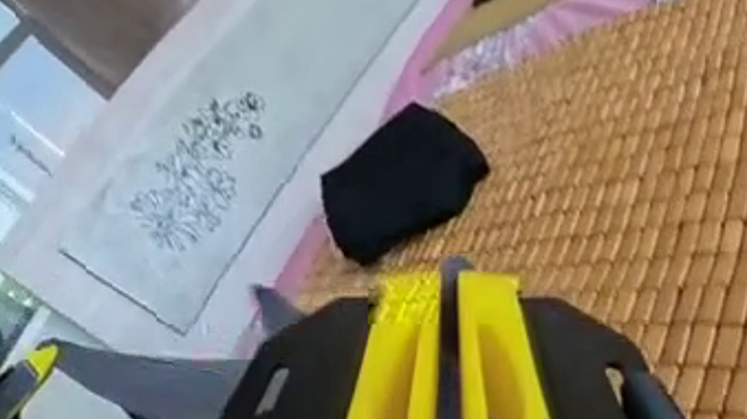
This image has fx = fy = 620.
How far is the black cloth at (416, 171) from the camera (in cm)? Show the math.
Real size: about 26.8 cm
Endpoints: (336, 241), (463, 132)
Size in pixels = sqrt((463 - 336)^2 + (241 - 132)^2) = 167 px
Distance from the camera = focal length * real size / size in pixels = 620 * 26.8 / 167 = 99.5 cm
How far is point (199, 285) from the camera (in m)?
1.284
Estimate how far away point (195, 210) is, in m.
1.285
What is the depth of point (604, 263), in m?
0.599
